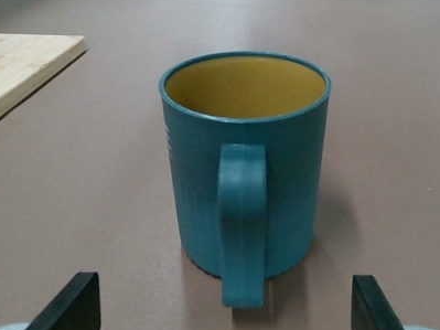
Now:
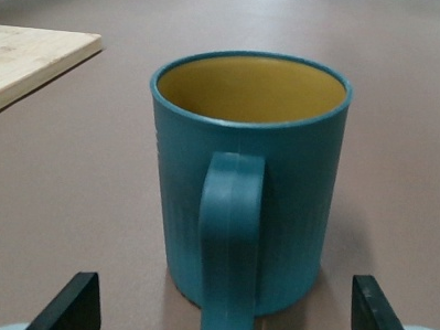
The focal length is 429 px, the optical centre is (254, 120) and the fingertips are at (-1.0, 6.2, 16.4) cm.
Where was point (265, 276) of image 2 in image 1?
[270, 244]
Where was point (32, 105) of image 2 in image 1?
[29, 111]
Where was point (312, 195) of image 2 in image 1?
[304, 173]
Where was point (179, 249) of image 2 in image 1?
[193, 229]
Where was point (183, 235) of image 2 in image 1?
[198, 217]
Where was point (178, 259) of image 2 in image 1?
[193, 238]
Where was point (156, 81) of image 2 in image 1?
[163, 85]
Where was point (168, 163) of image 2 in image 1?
[181, 157]
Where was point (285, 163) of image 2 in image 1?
[281, 149]
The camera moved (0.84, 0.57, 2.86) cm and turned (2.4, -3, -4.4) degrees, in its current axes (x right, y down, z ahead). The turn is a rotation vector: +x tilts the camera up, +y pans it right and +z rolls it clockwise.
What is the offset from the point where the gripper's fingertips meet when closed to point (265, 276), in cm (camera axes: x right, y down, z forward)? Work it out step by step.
Same point in image 1: (270, 244)
Lens distortion: small
Without the rotation = (270, 244) rotated by (-2.4, 3, 4.4) degrees = (282, 266)
Parallax in x = 282 - 265 = 17 px
Pixels from centre = 282 - 254 = 28 px
Depth = (focal length × move right - pixels from centre × move ahead) / parallax = (429 × 0.84 - 28 × 2.86) / 17 = (360.36 - 80.08) / 17 = 280.28 / 17 = 16.5 cm
Right of the camera = (x - centre x) × depth / focal length = (265 - 254) × 16.5 / 429 = 0.4 cm
Down from the camera = (y - centre y) × depth / focal length = (276 - 120) × 16.5 / 429 = 6.0 cm
Offset = (right, down, depth) - fingertips = (0.4, 6.0, 16.5) - (-1.0, 6.2, 16.4) = (1.4, -0.2, 0.1) cm
Between the fingers? yes
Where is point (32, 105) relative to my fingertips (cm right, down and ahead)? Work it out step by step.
Same point in image 1: (29, 111)
Lens distortion: small
Without the rotation = (29, 111) rotated by (-2.4, 3, 4.4) degrees = (58, 113)
Parallax in x = 58 - 32 = 26 px
Pixels from centre = 58 - 254 = -196 px
Depth = (focal length × move right - pixels from centre × move ahead) / parallax = (429 × 0.84 - (-196) × 2.86) / 26 = (360.36 - (-560.56)) / 26 = 920.92 / 26 = 35.4 cm
Right of the camera ≈ -18.5 cm
Down from the camera ≈ -1.3 cm
Offset = (right, down, depth) - fingertips = (-18.5, -1.3, 35.4) - (-1.0, 6.2, 16.4) = (-17.5, -7.5, 19.0) cm
Between the fingers? no
